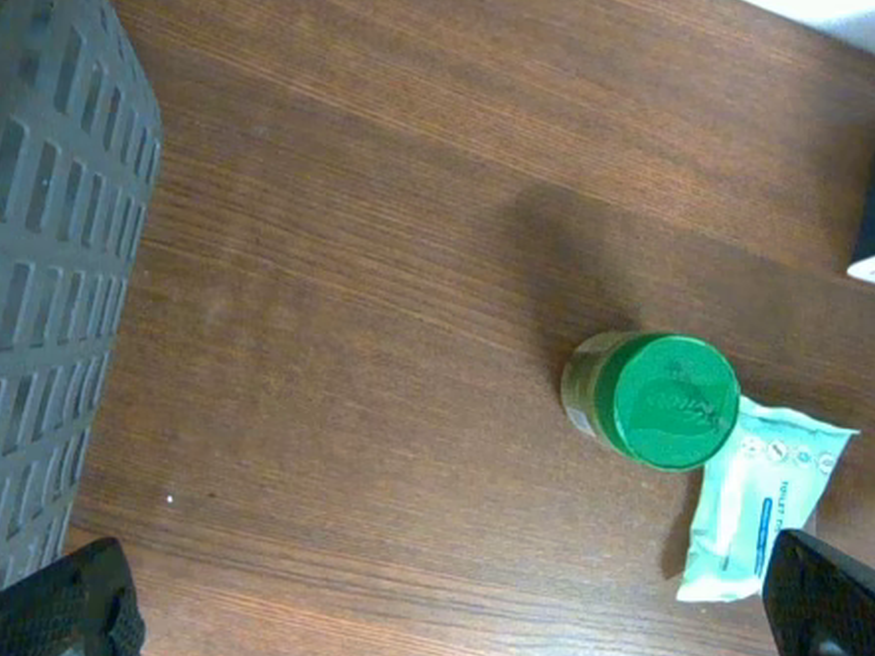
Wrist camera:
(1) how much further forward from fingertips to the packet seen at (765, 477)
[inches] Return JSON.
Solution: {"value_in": 9.4}
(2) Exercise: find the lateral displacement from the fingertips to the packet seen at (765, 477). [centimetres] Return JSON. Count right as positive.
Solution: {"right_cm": 18.7}
